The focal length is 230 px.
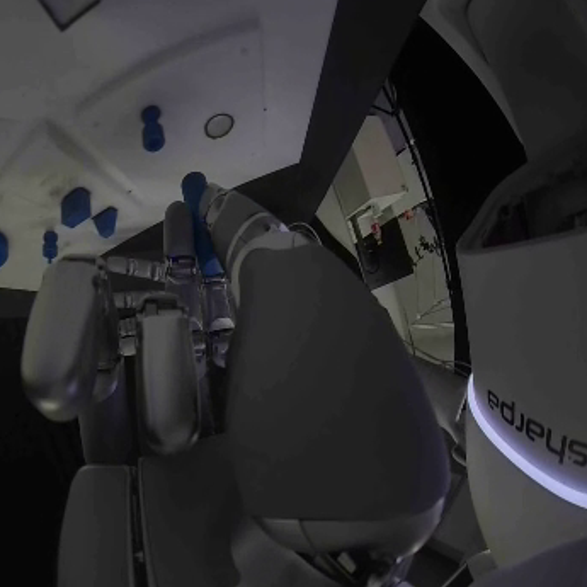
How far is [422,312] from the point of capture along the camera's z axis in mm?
3318

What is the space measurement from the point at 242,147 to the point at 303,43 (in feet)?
0.293

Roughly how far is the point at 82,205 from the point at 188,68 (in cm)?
10.9

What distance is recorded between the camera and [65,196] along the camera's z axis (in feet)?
0.356

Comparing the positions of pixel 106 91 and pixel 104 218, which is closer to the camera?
pixel 106 91

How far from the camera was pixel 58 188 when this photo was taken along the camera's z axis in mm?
98

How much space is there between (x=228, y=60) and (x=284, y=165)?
0.521 ft

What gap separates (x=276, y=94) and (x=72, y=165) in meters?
0.151

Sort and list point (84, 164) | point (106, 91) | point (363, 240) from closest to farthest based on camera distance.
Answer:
1. point (106, 91)
2. point (84, 164)
3. point (363, 240)

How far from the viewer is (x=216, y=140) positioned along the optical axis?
15.6 cm

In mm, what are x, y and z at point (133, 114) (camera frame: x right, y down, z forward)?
(-89, -85, 96)

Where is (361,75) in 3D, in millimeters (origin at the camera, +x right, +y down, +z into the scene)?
(65, -149, 164)

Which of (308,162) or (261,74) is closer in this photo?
(261,74)

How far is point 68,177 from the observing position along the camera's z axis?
0.326 ft

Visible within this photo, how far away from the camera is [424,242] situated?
2888 mm

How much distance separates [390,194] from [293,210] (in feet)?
4.564

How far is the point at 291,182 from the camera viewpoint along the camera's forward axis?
312mm

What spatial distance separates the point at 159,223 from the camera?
0.237 meters

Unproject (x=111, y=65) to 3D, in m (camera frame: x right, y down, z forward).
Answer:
(-0.085, -0.093, 0.068)

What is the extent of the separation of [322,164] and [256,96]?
0.179 m

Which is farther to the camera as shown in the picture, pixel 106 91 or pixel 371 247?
pixel 371 247

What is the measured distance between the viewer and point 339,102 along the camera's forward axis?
0.621ft

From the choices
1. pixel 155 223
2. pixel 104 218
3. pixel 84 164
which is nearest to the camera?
pixel 84 164
